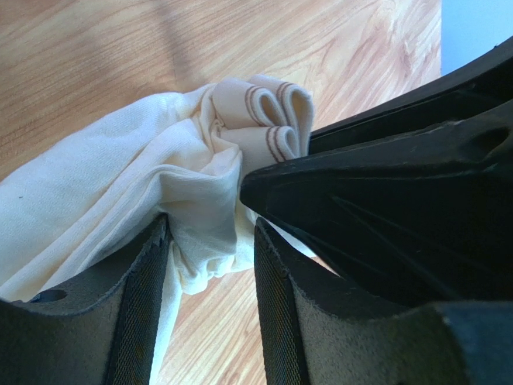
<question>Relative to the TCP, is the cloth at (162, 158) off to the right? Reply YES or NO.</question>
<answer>NO.</answer>
